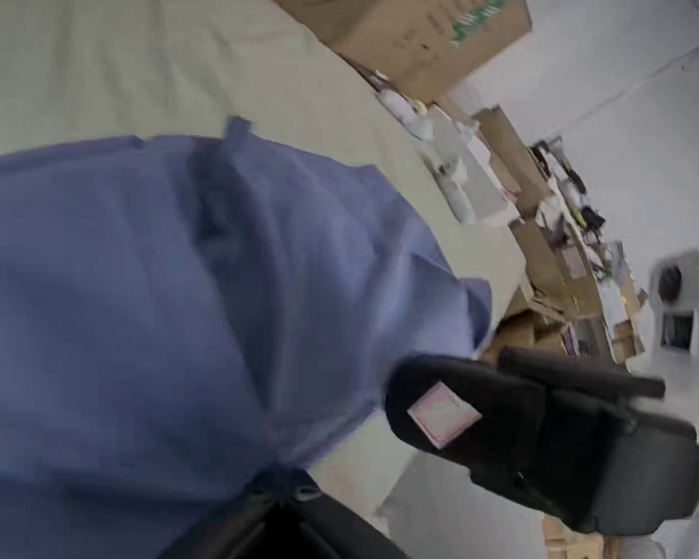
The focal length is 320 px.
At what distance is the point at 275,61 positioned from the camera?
33.0 cm

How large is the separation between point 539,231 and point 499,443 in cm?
151.3

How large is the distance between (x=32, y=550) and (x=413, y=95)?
1118 mm

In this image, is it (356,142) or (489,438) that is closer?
(489,438)

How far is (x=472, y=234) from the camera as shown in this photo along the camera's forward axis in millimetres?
532

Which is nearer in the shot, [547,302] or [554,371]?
[554,371]

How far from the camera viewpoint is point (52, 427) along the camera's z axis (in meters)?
0.06

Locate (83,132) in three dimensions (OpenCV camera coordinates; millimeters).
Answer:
(-130, -86, 120)

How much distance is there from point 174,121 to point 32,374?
167mm

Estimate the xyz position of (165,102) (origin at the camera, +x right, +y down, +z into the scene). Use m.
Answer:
(-0.111, -0.122, 0.171)

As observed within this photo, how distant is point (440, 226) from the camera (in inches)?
16.18

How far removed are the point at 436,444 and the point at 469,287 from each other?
121 millimetres

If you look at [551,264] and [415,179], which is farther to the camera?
[551,264]

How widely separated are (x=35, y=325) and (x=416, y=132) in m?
0.64

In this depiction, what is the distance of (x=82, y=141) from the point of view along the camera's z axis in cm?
11.6

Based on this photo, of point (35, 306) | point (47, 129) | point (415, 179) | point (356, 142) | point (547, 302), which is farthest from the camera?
point (547, 302)

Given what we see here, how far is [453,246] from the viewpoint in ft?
1.35

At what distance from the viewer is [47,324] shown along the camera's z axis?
0.240 ft

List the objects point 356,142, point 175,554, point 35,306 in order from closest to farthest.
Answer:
1. point 175,554
2. point 35,306
3. point 356,142

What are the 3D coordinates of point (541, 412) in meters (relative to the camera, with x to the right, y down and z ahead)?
(0.061, 0.037, 0.085)

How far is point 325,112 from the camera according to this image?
33.5cm

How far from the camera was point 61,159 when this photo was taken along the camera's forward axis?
0.323ft

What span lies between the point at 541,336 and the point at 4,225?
125.4 cm
